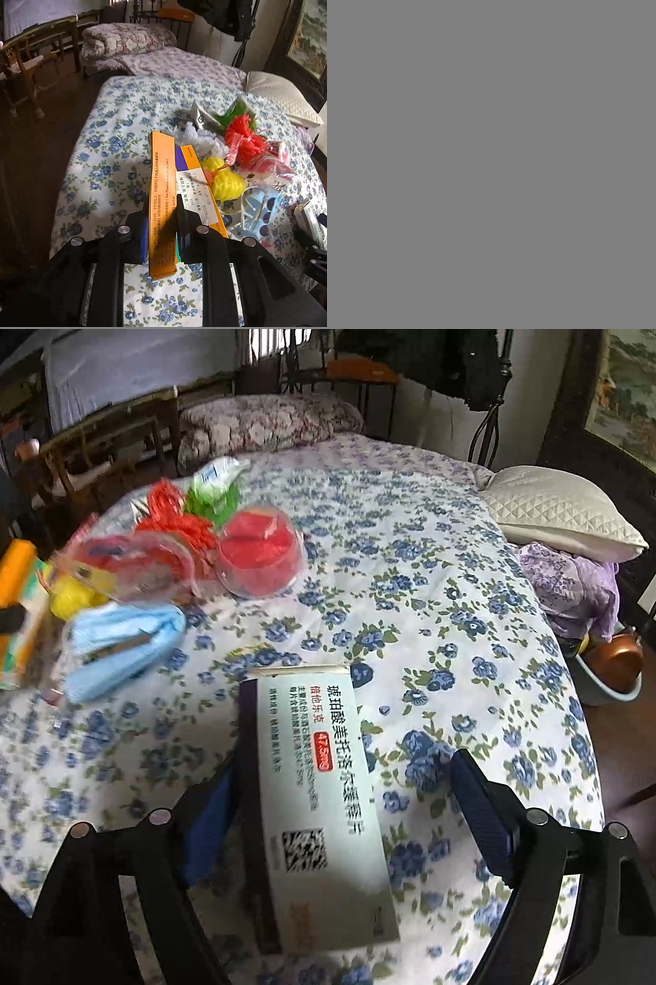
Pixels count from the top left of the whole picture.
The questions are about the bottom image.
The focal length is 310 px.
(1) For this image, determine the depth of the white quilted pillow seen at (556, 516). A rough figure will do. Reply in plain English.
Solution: 0.37 m, roughly.
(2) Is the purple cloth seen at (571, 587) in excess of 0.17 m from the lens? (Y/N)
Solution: Y
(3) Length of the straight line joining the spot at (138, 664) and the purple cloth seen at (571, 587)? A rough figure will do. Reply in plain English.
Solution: I'd say 0.50 m.
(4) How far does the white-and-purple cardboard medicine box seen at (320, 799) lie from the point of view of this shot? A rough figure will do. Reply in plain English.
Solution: Roughly 0.09 m from the viewpoint.
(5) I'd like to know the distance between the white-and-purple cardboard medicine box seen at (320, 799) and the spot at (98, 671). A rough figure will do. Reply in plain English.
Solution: About 0.12 m.
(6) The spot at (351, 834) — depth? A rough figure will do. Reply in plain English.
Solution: Around 0.08 m.
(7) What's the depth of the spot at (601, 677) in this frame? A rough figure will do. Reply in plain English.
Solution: That's 0.59 m.
